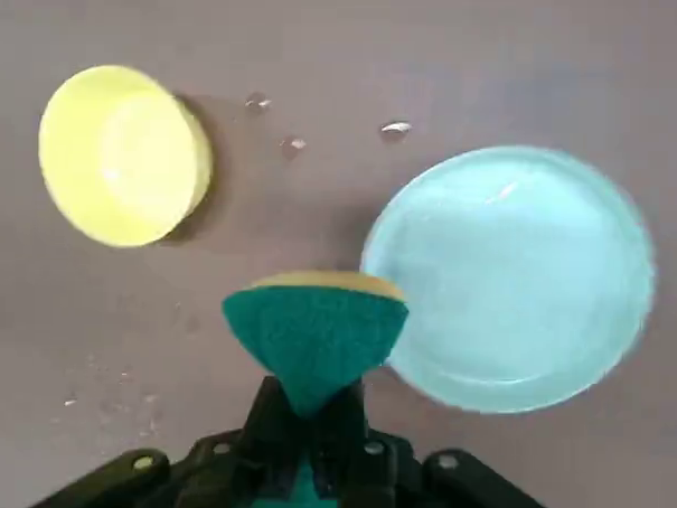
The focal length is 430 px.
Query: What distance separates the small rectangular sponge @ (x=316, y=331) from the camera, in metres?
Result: About 0.127 metres
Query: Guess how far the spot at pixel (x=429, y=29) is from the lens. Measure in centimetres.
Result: About 28.0 centimetres
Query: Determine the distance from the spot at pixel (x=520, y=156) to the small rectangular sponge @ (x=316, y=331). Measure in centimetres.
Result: About 20.8 centimetres
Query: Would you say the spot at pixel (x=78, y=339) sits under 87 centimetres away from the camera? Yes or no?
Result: Yes
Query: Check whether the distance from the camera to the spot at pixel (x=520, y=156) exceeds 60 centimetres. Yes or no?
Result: No
